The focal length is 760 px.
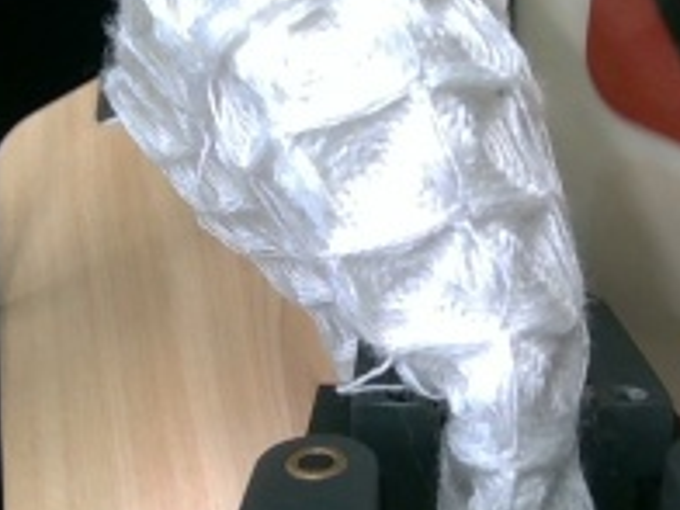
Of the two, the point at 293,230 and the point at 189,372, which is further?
the point at 189,372

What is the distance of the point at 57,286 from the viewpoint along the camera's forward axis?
0.330 meters

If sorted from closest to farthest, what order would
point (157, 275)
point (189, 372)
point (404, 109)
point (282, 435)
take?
point (404, 109), point (282, 435), point (189, 372), point (157, 275)

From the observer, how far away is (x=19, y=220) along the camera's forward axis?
14.31 inches

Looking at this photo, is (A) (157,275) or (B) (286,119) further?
(A) (157,275)

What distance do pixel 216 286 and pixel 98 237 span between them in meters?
0.072

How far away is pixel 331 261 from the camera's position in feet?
0.254

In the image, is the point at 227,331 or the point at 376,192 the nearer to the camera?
the point at 376,192

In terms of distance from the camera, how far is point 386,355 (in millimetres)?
80

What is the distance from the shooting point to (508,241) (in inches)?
2.86

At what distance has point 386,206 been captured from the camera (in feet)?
0.240

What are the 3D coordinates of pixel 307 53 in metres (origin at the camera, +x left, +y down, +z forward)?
(0.003, -0.019, 0.074)

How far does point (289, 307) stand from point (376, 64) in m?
0.207

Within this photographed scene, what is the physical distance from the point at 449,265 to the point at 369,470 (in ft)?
0.069

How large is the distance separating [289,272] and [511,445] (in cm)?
3.7

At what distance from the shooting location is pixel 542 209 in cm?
7.4

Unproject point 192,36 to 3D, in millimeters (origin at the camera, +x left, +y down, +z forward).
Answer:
(15, -22, 80)

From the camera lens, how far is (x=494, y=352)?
0.073 metres

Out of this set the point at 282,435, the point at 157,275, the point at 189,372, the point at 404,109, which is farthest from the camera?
the point at 157,275

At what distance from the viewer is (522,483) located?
72mm

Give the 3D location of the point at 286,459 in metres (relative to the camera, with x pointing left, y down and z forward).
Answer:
(0.005, 0.020, 0.073)

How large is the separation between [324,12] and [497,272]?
3.0 centimetres

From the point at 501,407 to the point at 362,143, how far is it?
0.095 ft
